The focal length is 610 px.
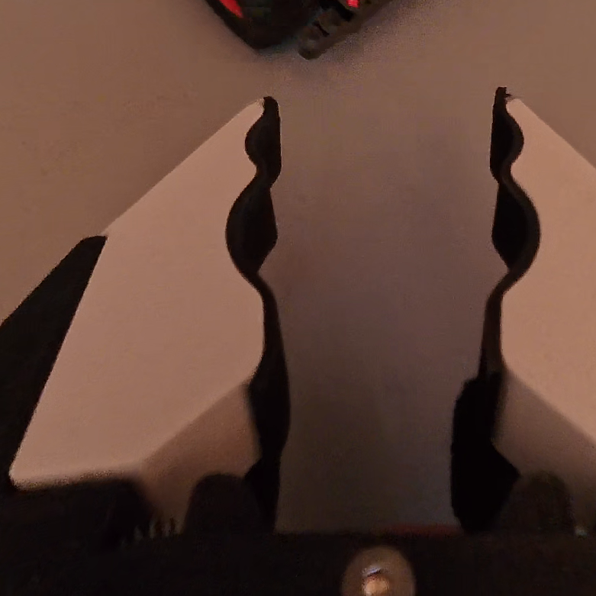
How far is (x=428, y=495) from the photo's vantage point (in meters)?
0.159

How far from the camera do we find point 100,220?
201mm

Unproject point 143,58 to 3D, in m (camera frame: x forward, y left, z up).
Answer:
(0.215, 0.054, 0.086)

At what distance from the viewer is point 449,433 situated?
0.161 m

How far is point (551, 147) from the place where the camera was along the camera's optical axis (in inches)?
4.07

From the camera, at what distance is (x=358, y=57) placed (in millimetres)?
195

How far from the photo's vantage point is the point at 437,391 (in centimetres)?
16.4

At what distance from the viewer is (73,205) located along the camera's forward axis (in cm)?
20.4

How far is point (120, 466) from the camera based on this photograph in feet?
0.231

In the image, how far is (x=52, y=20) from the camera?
0.228 m
